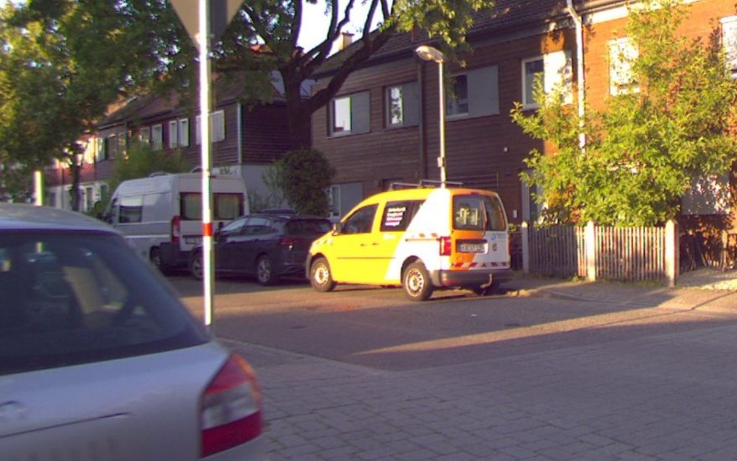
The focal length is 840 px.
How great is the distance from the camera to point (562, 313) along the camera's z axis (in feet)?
35.8

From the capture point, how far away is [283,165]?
80.5 feet

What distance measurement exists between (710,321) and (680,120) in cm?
599

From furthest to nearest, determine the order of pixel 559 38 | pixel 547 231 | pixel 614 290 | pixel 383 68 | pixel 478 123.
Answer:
pixel 383 68 → pixel 478 123 → pixel 559 38 → pixel 547 231 → pixel 614 290

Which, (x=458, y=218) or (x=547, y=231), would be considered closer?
(x=458, y=218)

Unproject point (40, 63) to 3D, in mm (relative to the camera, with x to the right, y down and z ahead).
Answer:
(-13848, -7030, 39380)

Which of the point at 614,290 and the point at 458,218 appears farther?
the point at 458,218

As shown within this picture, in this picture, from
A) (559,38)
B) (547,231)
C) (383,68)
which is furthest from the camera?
(383,68)

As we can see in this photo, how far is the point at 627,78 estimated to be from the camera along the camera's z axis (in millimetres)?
15811

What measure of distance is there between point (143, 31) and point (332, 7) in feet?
26.1

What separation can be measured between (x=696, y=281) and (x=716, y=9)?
21.1ft

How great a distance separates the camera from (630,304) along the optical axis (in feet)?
38.7

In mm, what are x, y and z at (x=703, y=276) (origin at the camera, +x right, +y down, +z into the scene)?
(6177, 838, 14768)

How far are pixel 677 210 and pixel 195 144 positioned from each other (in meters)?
26.5

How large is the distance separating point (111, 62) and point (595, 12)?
536 inches

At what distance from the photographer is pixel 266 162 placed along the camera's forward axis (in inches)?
1398

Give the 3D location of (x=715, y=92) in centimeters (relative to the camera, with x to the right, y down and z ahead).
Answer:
(649, -247, 1484)

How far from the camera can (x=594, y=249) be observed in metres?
14.9

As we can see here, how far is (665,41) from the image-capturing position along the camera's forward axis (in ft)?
48.6

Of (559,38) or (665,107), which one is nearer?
(665,107)

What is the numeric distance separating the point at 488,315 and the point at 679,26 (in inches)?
392

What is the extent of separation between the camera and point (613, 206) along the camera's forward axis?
15.4 metres

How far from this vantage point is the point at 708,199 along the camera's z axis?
17.2 meters
